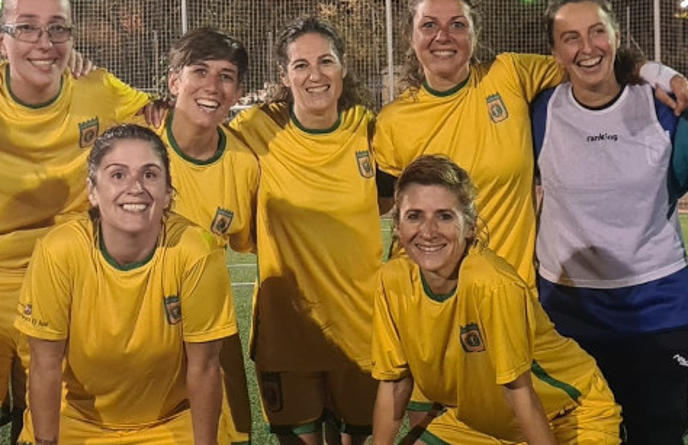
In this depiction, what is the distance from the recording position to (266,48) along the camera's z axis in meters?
20.3

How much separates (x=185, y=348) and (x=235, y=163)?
0.71 m

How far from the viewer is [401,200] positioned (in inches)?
125

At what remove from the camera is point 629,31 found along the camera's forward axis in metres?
20.5

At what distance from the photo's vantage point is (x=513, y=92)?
12.3ft

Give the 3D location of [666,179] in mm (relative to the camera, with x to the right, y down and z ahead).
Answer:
(958, -128, 3638)

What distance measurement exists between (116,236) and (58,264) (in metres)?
0.17

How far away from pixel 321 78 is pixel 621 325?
3.79 feet

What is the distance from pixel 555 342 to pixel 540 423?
1.00ft

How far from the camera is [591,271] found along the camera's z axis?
3581 mm

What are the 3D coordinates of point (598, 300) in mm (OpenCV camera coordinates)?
(748, 233, 3574)

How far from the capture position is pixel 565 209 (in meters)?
3.64

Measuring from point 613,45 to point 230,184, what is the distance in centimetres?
122

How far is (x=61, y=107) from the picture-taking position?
3.71 metres

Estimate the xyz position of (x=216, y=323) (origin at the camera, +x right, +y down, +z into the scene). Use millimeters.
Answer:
(-345, 275, 3192)

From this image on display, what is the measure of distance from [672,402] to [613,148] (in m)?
0.76

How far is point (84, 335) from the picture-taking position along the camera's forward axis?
3.15m

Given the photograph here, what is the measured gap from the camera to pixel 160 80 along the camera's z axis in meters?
4.49
